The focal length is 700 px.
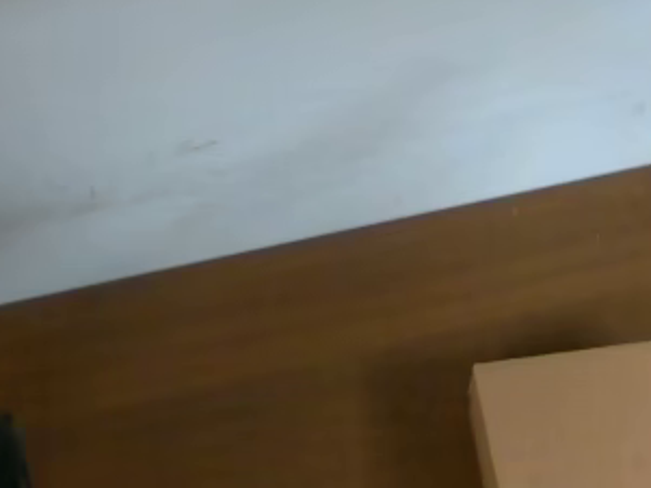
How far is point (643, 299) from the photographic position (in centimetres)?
69.2

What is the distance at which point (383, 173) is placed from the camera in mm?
731

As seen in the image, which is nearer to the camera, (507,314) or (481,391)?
(481,391)

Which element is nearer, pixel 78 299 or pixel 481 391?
pixel 481 391

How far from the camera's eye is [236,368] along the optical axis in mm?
711

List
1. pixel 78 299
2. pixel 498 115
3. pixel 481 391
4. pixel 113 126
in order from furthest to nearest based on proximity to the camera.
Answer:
pixel 78 299 → pixel 498 115 → pixel 113 126 → pixel 481 391

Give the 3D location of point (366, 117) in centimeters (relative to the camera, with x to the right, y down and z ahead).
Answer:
(4.0, -12.1, 66.2)

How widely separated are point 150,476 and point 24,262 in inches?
10.23

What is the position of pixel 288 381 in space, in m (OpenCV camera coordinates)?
(-0.034, 0.132, 0.695)

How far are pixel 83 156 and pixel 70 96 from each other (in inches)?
2.83

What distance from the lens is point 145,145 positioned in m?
0.646

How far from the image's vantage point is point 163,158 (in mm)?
662

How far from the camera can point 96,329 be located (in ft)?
2.492

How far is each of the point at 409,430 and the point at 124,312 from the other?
0.329 meters

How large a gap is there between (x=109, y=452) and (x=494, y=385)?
0.363m

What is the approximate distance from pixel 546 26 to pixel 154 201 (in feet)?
1.343

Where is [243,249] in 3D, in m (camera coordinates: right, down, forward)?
(-0.090, 0.005, 0.793)

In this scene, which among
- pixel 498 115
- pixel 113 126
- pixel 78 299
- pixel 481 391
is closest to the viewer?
pixel 481 391

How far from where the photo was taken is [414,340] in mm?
702

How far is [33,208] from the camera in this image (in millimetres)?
687

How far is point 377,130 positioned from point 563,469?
1.129ft

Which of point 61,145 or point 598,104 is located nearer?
point 61,145

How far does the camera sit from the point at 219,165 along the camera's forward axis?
0.681 meters
